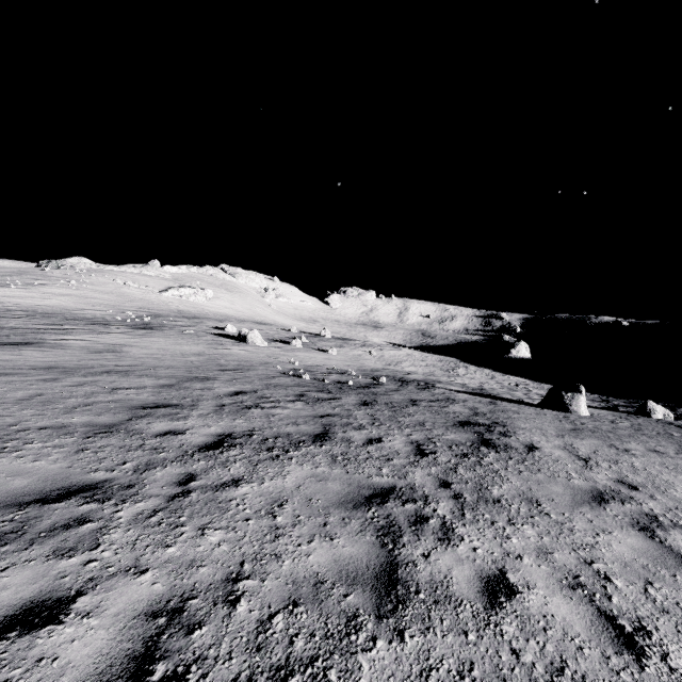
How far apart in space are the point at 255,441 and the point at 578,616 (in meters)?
5.25

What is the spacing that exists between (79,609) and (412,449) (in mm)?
5868

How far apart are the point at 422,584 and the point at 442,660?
777 millimetres

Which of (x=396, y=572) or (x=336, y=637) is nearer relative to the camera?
(x=336, y=637)

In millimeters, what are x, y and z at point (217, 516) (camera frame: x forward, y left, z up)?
(4148, 1497, -2133)

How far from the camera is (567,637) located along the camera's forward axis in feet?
9.99

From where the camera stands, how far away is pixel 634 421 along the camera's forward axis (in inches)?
572

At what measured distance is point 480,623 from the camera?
3076 mm

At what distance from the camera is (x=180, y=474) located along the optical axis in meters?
5.04

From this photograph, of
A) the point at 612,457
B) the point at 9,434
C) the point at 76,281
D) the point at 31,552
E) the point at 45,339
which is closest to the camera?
the point at 31,552

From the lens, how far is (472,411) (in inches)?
477

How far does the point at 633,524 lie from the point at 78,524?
7566 millimetres

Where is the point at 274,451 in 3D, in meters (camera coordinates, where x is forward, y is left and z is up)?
(6.31, 1.23, -2.04)

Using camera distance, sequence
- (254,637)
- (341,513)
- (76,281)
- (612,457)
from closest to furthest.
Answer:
(254,637)
(341,513)
(612,457)
(76,281)

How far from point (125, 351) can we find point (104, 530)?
15294 mm

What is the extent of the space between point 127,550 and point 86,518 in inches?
32.4

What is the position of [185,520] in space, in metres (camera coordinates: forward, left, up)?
(4.00, 1.82, -2.10)

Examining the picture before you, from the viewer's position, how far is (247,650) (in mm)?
2566

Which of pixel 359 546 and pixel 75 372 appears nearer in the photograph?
pixel 359 546

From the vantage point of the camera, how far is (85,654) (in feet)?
7.84

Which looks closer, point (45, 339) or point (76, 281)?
point (45, 339)

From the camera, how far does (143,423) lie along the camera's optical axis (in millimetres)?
6910

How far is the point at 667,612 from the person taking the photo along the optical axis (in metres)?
3.52
